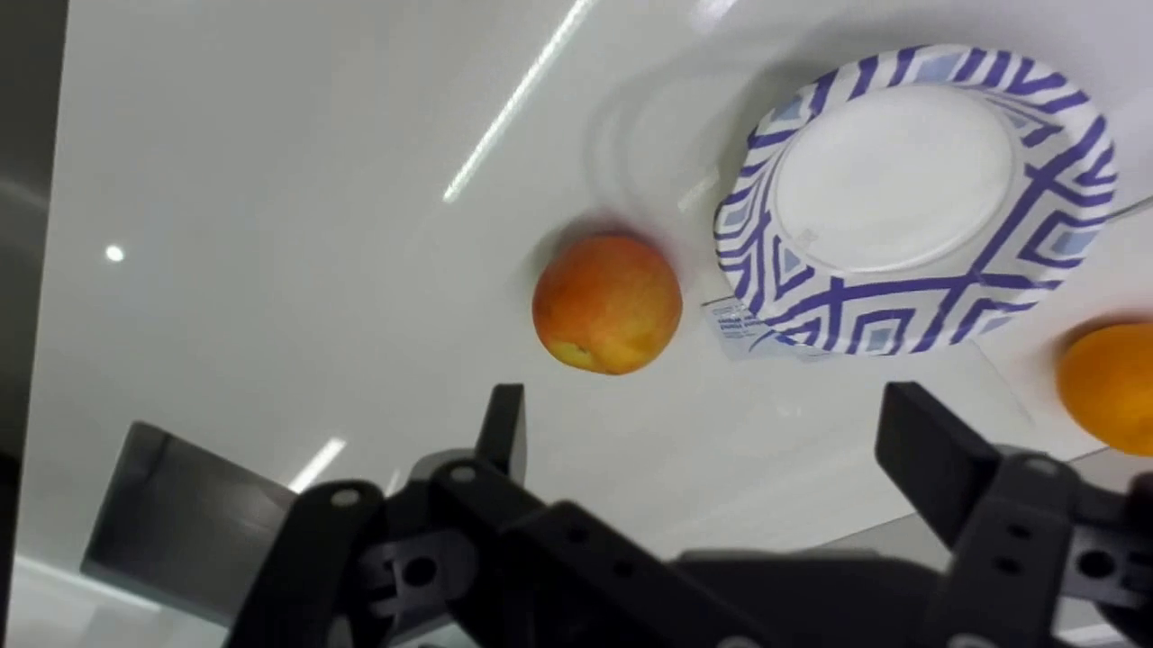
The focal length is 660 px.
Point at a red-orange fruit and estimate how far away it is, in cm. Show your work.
Position in the image: (609, 303)
Edge pixels: (535, 288), (680, 317)
Apparent span = √((680 − 535)² + (317 − 288)²) = 148 px
Physical span ≈ 7.9 cm
Distance from the camera = focal length × physical span ÷ apparent span = 660 × 7.9 ÷ 148 = 35.2 cm
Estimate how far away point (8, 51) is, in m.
1.01
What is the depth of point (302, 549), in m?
0.10
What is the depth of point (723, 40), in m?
0.28
